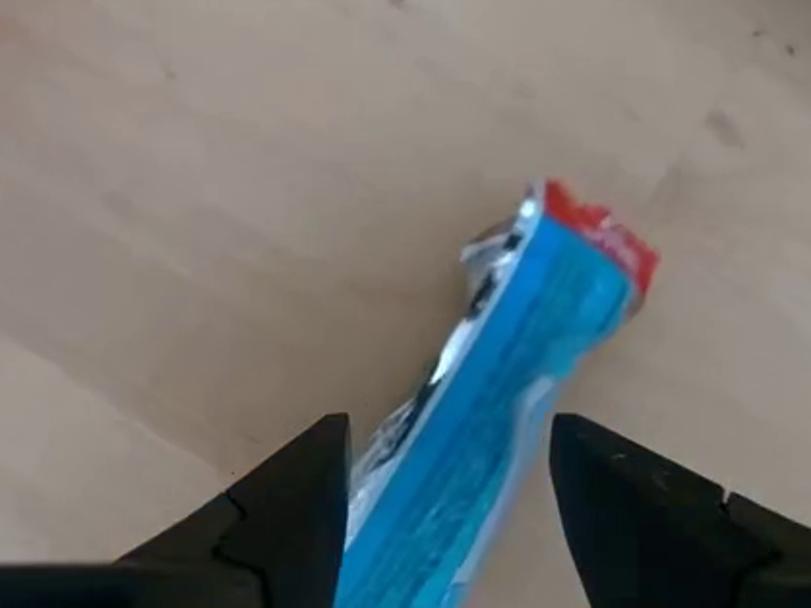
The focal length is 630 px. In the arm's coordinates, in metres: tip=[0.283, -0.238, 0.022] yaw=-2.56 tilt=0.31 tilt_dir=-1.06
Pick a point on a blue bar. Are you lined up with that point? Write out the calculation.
Blue bar: pixel (496, 397)
Spot straight below the gripper: (453, 439)
Error right in the image: about 0.005 m
Error up in the image: about 0.009 m
Image right, in the arm's axes = (cos(yaw), sin(yaw)) = (cos(-2.56), sin(-2.56)) = (-0.836, -0.549)
Image up, in the arm's axes = (-sin(yaw), cos(yaw)) = (0.549, -0.836)
Move = error right * image right + error up * image up = 0.005 * (-0.836, -0.549) + 0.009 * (0.549, -0.836) = (0.001, -0.010) m
Goal = tip + move = (0.283, -0.238) + (0.001, -0.010) = (0.284, -0.248) m
Distance to move = sqrt(0.001^2 + (-0.010)^2) = 0.010 m
Lined up (within 0.02 m)? 0.010 < 0.02, so yes
